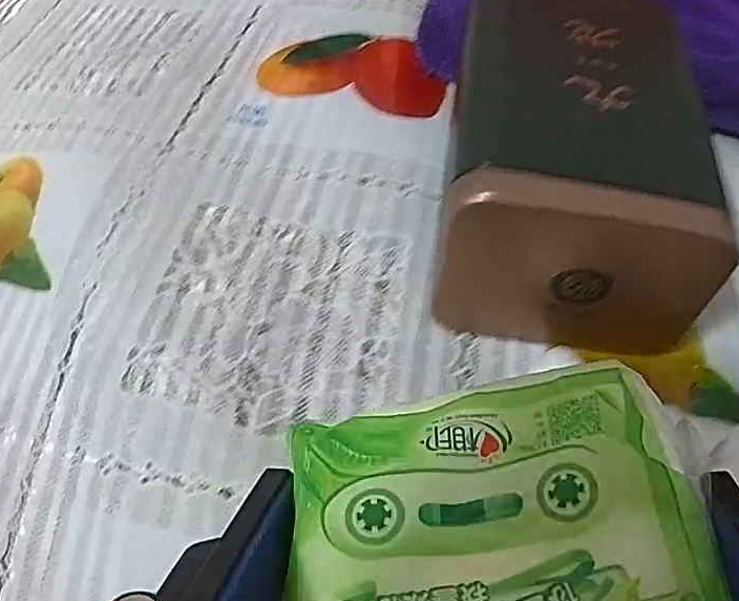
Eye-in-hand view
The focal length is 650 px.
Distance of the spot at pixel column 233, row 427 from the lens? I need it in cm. The camera is 18.0 cm from the spot at pixel column 233, row 427.
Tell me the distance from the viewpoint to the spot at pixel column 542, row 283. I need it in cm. Somewhere near 17.3 cm.
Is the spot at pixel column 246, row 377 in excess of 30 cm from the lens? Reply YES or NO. NO.
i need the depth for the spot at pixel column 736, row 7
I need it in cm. Maybe 32.6 cm.
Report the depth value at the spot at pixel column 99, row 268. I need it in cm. It's 20.9 cm away.
